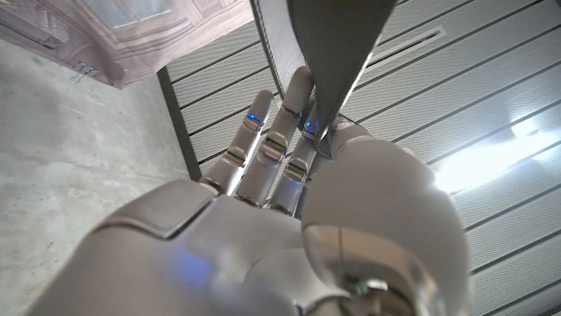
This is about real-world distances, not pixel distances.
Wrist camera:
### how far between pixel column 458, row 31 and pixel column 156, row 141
2028mm.

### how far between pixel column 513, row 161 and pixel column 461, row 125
349mm.

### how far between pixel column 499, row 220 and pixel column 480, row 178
244mm.

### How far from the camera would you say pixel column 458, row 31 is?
1315mm.

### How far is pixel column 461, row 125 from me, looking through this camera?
1237mm.

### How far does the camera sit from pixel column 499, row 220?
1162mm.

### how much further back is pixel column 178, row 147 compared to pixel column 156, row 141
208mm.

